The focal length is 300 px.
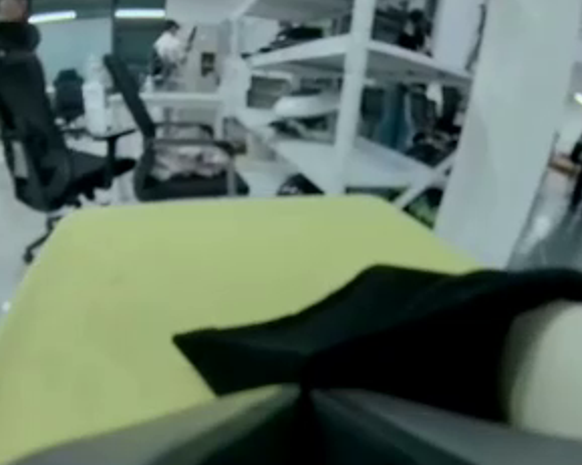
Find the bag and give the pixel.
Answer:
(399, 327)

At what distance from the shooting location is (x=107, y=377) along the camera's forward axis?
0.710 ft

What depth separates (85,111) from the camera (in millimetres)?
4287

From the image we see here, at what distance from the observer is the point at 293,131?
4.534ft

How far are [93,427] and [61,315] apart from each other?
0.140 m

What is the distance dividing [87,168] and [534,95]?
1817mm

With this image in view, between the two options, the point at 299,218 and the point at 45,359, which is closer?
the point at 45,359

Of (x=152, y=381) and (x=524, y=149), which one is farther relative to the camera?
(x=524, y=149)

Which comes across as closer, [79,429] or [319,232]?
[79,429]

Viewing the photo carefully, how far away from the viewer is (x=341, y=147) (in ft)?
2.780

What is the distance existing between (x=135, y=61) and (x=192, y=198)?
463.2cm

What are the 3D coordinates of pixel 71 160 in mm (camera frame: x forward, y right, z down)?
(1158, -962, -321)

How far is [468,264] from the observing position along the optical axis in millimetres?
429

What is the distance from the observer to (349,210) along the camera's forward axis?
1.875 ft

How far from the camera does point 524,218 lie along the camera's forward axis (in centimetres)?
93.1

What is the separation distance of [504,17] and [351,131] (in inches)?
24.59

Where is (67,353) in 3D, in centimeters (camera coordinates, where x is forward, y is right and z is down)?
(22.7, -20.1, 10.7)

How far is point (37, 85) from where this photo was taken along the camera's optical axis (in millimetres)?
913
